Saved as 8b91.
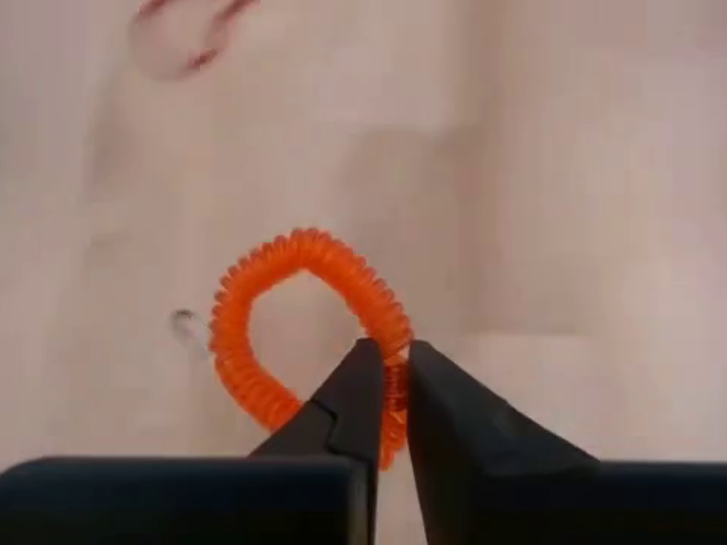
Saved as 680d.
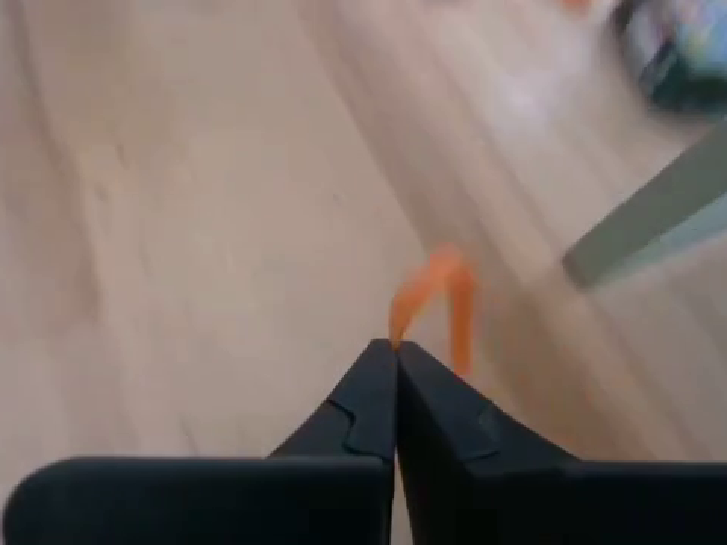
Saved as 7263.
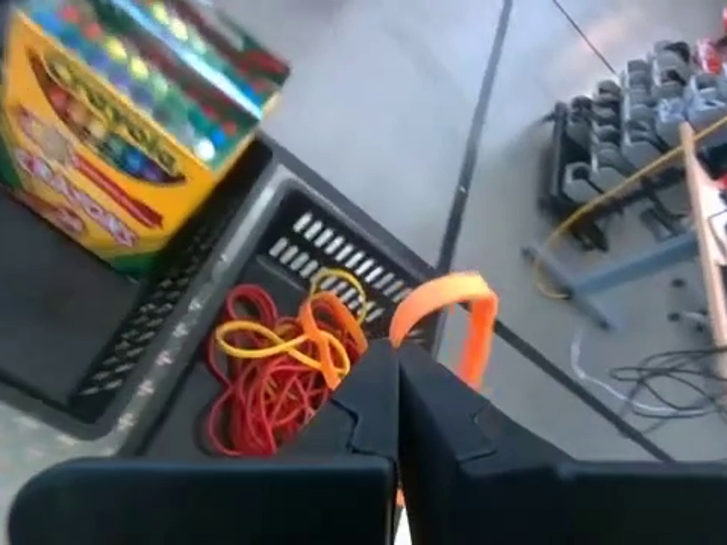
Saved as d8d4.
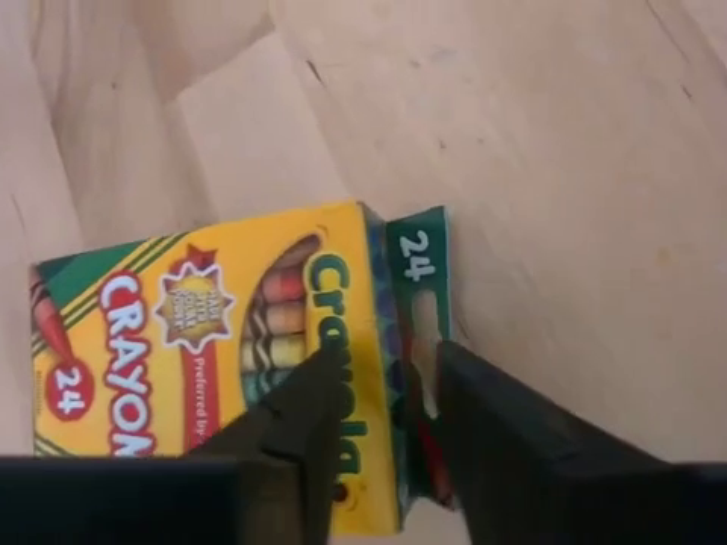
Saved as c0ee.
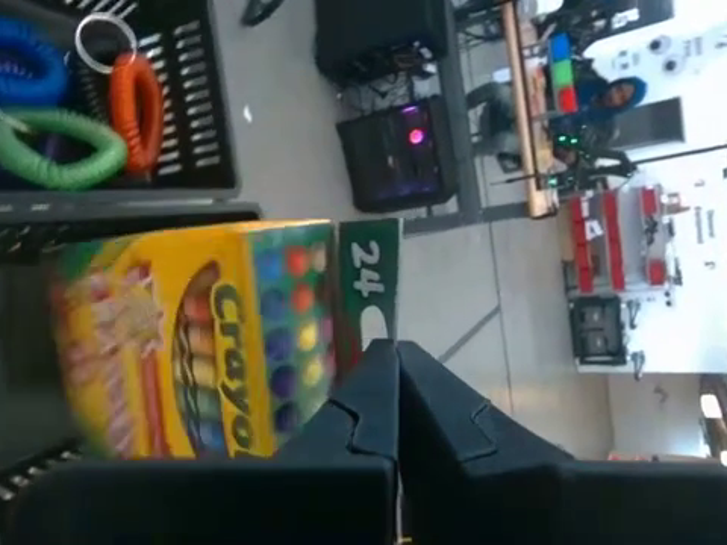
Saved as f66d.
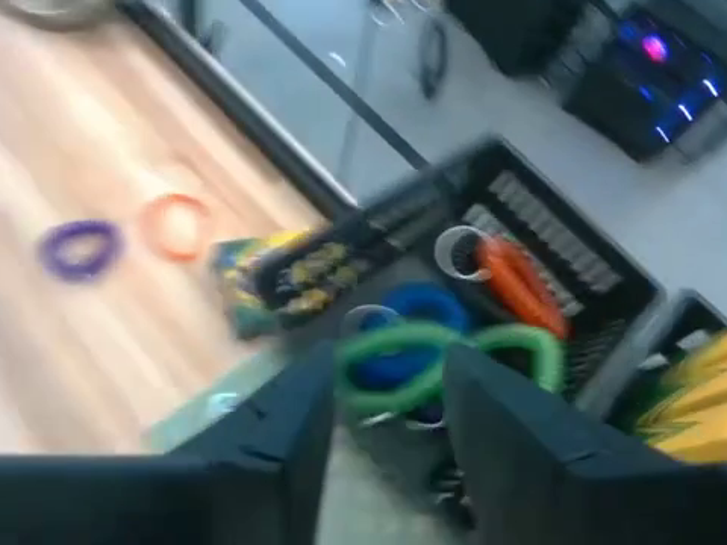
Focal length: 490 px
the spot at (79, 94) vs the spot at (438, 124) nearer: the spot at (79, 94)
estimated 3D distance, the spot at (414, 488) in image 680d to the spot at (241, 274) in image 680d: 0.10m
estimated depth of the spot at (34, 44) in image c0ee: 0.20m
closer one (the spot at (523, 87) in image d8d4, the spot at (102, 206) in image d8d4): the spot at (523, 87) in image d8d4
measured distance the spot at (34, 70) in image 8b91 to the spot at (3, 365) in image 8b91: 0.11m
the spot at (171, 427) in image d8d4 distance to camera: 0.11m
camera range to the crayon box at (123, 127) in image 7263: 0.16m
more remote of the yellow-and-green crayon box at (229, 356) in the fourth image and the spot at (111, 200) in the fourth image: the spot at (111, 200) in the fourth image
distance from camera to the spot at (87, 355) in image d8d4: 0.12m
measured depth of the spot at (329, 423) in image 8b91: 0.07m
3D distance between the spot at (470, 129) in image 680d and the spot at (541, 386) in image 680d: 0.11m
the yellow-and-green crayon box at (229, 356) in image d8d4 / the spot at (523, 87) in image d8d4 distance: 0.09m
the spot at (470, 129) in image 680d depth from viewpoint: 0.21m
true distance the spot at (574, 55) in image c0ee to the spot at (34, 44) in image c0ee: 2.67m
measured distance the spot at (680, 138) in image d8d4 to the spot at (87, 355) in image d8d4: 0.15m
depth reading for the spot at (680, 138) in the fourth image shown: 0.11m
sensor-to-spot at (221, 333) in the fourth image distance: 0.11m
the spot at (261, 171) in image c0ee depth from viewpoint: 1.87m
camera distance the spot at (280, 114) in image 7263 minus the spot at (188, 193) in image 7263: 1.55m
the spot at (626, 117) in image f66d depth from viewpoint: 2.06m
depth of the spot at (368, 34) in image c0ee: 2.20m
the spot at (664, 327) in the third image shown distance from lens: 2.95m
